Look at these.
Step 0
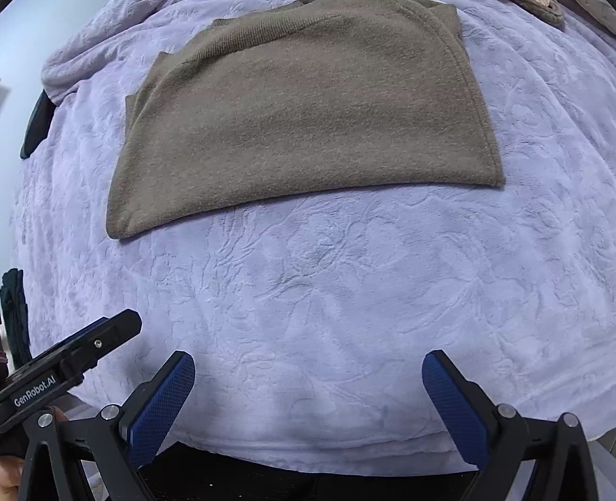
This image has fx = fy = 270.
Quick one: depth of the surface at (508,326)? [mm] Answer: 161
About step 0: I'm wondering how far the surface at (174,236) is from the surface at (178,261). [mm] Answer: 27
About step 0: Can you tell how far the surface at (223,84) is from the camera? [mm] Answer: 251
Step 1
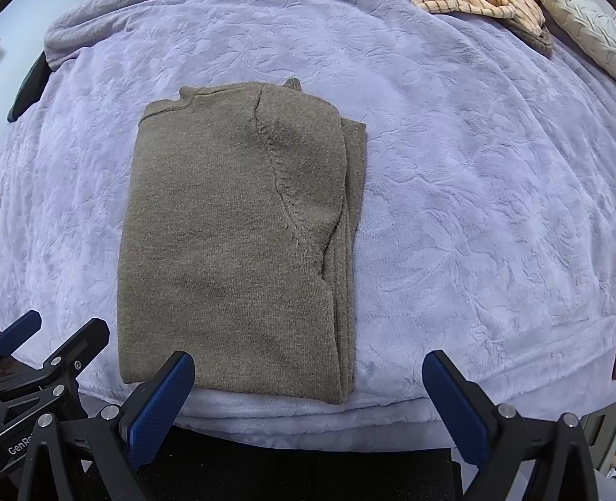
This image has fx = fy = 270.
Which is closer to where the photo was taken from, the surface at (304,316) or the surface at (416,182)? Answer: surface at (304,316)
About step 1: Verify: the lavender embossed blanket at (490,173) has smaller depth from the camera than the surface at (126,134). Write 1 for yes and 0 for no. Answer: 1
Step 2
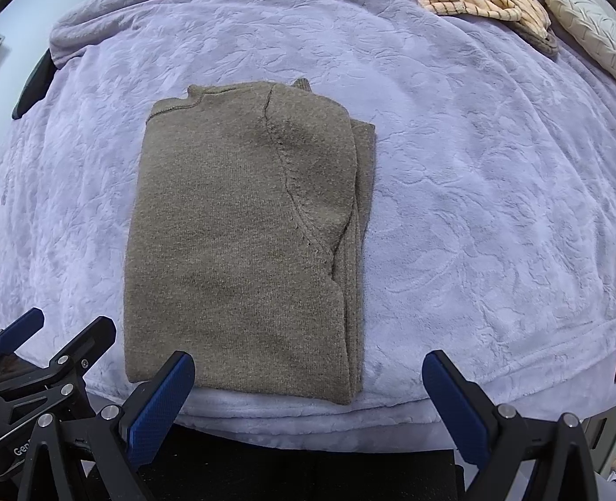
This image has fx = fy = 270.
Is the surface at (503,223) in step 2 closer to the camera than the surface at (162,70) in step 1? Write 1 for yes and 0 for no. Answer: 1
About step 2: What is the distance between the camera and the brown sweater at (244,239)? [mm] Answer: 187
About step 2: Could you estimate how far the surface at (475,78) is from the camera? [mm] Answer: 234
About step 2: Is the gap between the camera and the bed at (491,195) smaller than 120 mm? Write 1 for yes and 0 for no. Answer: 0
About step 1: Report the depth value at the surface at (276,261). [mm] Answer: 180
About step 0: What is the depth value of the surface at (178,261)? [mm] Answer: 246
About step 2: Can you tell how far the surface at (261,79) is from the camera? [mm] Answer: 255
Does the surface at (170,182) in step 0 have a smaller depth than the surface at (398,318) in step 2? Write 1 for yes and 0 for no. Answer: 0
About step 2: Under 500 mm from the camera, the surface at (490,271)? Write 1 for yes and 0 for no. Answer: 1
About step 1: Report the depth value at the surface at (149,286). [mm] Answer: 178
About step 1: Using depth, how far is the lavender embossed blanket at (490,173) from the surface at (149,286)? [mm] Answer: 318
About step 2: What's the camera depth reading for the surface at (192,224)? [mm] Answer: 189
